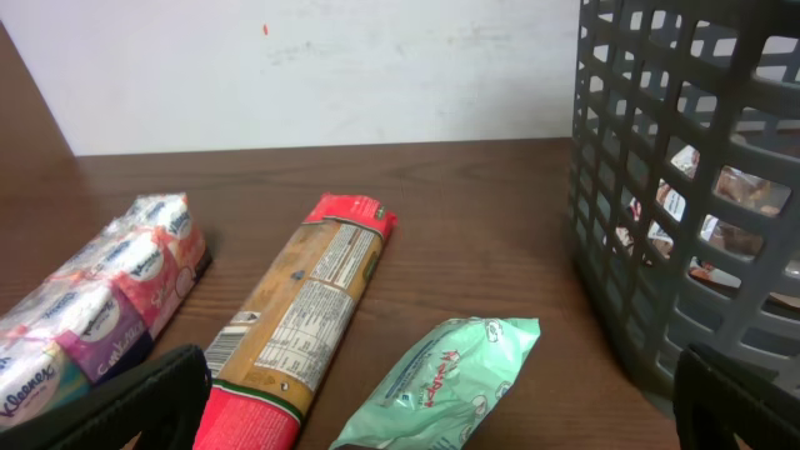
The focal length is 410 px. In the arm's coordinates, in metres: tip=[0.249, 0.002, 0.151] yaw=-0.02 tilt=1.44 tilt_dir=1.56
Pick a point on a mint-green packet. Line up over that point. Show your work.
Mint-green packet: at (443, 388)
Spot straight below the gripper: below the picture
Gap right in the picture ≈ 0.017 m
Gap up in the picture ≈ 0.074 m
Picture right, in the arm's axes = (cos(yaw), sin(yaw)) = (cos(-0.02), sin(-0.02)) = (1.000, -0.020)
Picture up, in the arm's axes = (-sin(yaw), cos(yaw)) = (0.020, 1.000)
Move = gap right × picture right + gap up × picture up = 0.017 × (1.000, -0.020) + 0.074 × (0.020, 1.000) = (0.018, 0.074) m
New position = tip + move = (0.249, 0.002) + (0.018, 0.074) = (0.267, 0.076) m
Length of the move = √(0.018² + 0.074²) = 0.076 m
Already lined up (within 0.02 m)? 0.076 ≥ 0.02, so no
